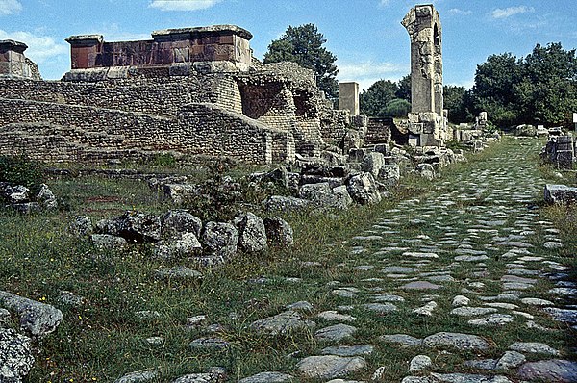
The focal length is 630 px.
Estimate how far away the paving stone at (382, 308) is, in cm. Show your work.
Endpoints: (364, 308), (397, 307)
Physical size ≈ 26.7 cm
Size in the image = sqrt((397 - 364)^2 + (308 - 307)^2) = 33 px
Depth = focal length * physical size / size in the image = 630 * 26.7 / 33 = 509.7 cm
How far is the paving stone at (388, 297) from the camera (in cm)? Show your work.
Endpoints: (373, 298), (403, 298)
Physical size ≈ 26.3 cm
Size in the image = 403 - 373 = 30 px
Depth = focal length * physical size / size in the image = 630 * 26.3 / 30 = 552.3 cm
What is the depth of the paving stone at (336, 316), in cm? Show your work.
Endpoints: (317, 316), (355, 317)
Physical size ≈ 29.9 cm
Size in the image = sqrt((355 - 317)^2 + (317 - 316)^2) = 38 px
Depth = focal length * physical size / size in the image = 630 * 29.9 / 38 = 495.7 cm
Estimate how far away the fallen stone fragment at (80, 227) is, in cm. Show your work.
Endpoints: (68, 227), (93, 227)
Physical size ≈ 29.7 cm
Size in the image = 93 - 68 = 25 px
Depth = focal length * physical size / size in the image = 630 * 29.7 / 25 = 748.4 cm
